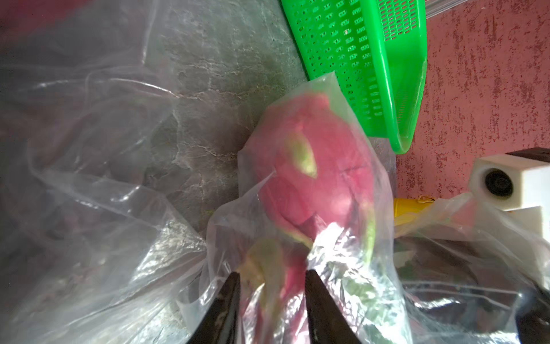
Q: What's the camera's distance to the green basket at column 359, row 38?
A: 177 mm
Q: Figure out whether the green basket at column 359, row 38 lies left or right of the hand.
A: right
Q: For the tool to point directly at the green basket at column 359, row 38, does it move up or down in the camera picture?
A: up
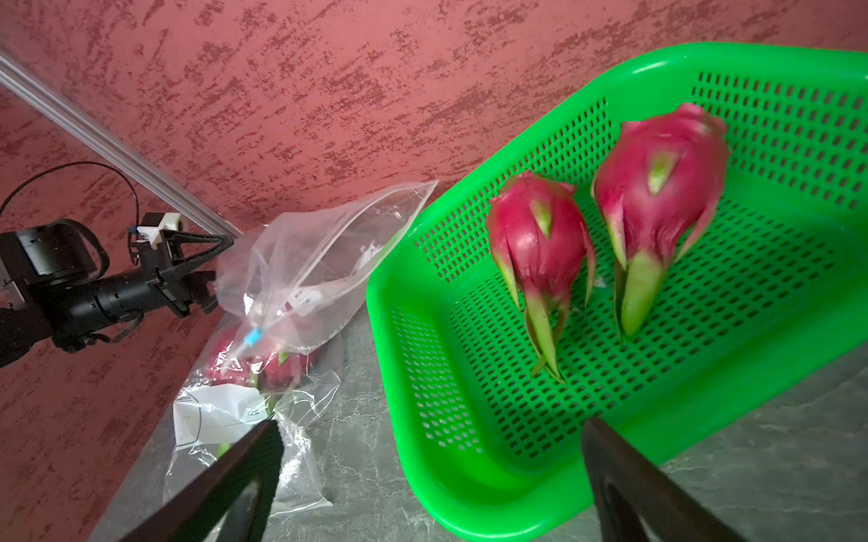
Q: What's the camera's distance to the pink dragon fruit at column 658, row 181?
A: 222 mm
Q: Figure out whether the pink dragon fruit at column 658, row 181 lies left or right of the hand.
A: right
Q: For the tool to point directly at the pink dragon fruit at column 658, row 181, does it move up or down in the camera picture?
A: up
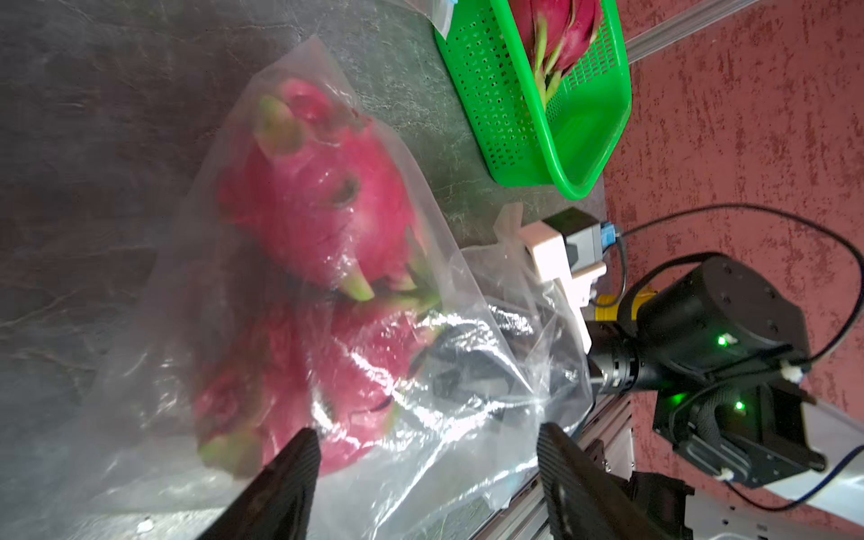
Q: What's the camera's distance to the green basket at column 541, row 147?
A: 285 mm
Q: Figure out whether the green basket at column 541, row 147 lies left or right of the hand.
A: right
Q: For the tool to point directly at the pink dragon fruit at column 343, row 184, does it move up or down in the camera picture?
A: up
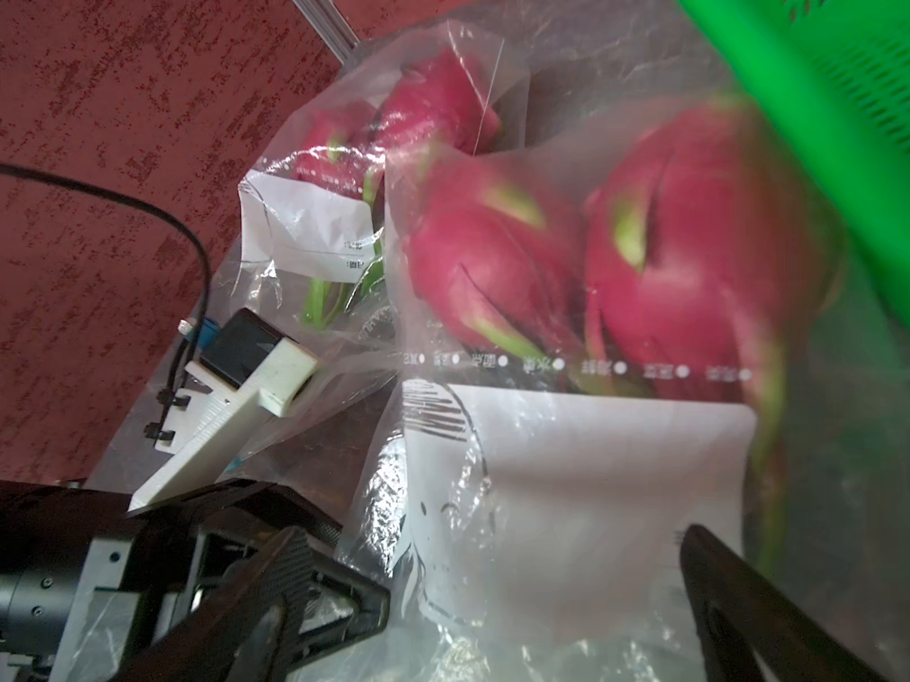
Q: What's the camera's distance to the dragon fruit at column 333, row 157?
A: 273 mm
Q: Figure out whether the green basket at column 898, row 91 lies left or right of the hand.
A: right
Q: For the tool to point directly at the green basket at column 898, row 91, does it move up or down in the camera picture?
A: up
